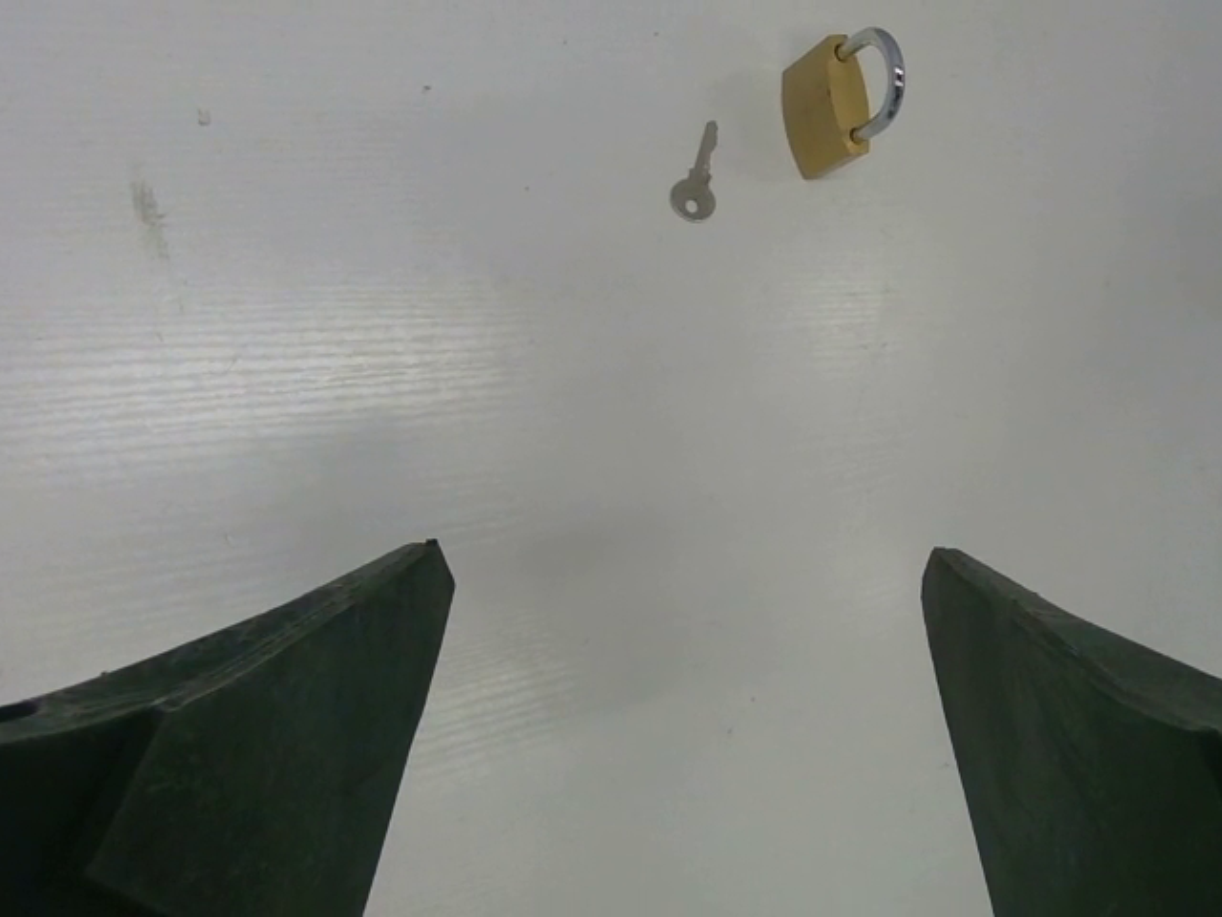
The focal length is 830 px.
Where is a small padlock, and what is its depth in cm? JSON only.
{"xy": [829, 119], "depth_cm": 33.4}
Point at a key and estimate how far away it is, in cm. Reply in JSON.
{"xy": [688, 195], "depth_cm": 34.8}
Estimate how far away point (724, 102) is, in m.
0.352
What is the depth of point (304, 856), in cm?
9.8
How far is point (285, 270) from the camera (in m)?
0.292
